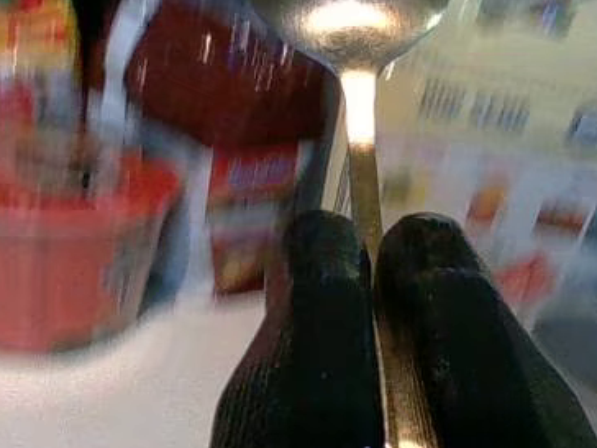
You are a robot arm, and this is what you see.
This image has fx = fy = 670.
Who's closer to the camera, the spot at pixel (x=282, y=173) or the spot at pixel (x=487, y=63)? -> spot at pixel (x=487, y=63)
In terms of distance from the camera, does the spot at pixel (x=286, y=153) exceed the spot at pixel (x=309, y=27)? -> Yes
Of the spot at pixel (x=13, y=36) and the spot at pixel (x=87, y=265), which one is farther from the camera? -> spot at pixel (x=13, y=36)
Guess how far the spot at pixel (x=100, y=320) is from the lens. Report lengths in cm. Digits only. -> 34.1
